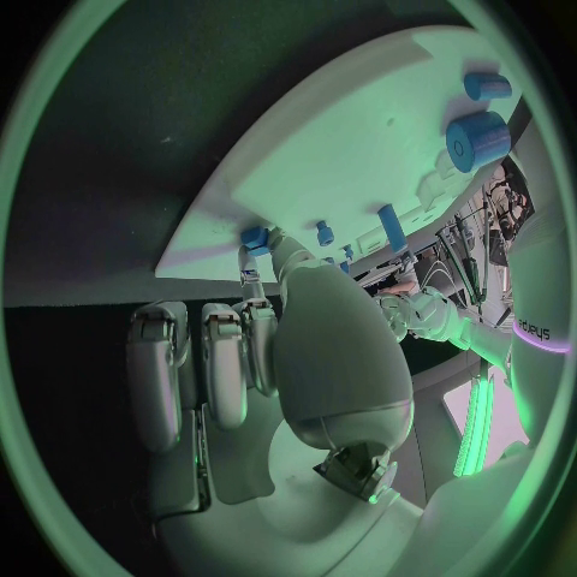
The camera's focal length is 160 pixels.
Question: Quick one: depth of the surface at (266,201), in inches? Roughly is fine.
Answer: 3 inches.

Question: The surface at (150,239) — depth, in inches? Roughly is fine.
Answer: 4 inches.

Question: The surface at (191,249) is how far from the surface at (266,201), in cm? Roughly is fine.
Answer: 8 centimeters.

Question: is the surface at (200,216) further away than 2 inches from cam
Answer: Yes.

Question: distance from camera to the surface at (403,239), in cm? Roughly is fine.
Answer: 13 centimeters.

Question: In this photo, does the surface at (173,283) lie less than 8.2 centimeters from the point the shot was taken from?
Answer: No.

